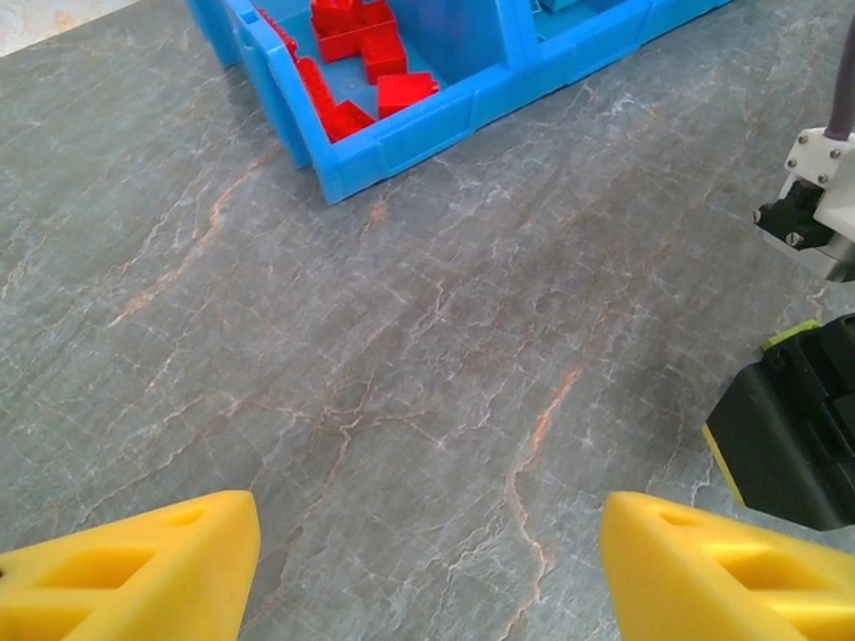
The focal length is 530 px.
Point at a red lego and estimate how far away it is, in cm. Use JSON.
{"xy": [384, 54], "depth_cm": 40.0}
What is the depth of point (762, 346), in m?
0.30
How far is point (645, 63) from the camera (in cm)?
41.6
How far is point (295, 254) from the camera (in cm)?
34.6
